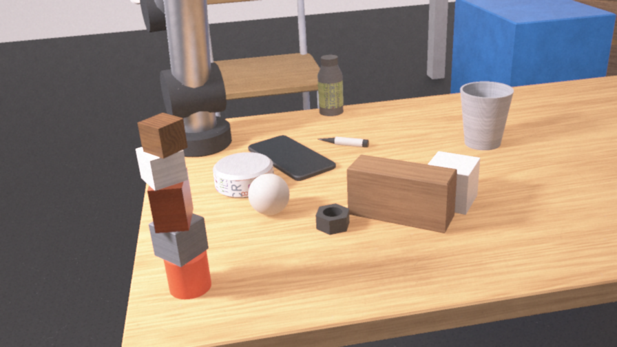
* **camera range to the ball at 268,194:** 29.9 in
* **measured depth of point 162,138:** 22.1 in
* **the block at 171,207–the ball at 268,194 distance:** 7.4 in
